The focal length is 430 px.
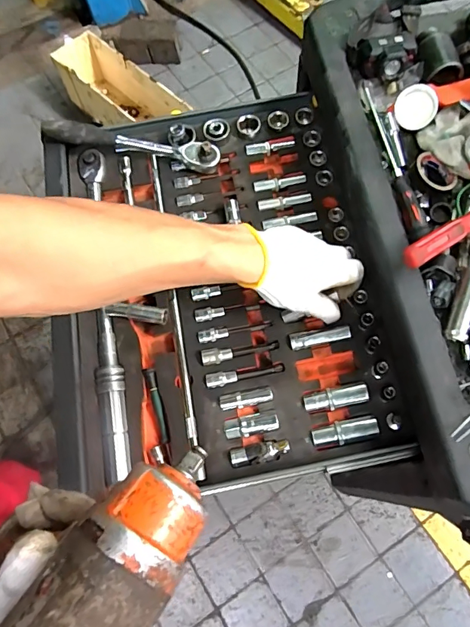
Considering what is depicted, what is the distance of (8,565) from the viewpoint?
27.4cm

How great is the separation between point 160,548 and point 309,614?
1160 millimetres

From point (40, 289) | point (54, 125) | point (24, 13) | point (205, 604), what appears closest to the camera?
point (40, 289)

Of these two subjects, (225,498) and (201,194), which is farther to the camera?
(225,498)

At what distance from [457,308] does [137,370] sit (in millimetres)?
380

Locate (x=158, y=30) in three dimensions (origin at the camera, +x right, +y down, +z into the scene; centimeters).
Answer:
(-31.1, -117.3, 186.2)

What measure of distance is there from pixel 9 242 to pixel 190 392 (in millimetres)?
299

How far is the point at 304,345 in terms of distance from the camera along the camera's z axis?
0.543 metres

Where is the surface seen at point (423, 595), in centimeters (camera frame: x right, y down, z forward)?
(52.8, 79.0, 114.3)

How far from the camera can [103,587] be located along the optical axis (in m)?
0.236

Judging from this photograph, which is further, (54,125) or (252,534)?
(252,534)

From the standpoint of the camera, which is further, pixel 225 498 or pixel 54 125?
pixel 225 498

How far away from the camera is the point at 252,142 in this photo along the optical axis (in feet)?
2.175

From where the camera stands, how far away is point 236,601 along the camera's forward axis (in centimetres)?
117.3

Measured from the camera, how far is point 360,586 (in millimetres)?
1164

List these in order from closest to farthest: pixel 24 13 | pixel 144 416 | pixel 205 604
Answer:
pixel 144 416, pixel 205 604, pixel 24 13

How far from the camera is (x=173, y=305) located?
1.926 feet

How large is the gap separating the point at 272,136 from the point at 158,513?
1.881 ft

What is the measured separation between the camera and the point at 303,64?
65.6 centimetres

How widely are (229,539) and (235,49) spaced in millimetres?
1963

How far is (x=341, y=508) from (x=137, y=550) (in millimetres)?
1146

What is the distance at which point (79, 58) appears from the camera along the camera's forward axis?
5.691ft

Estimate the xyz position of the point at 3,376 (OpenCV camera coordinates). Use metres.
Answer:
(-0.764, 0.214, 1.473)
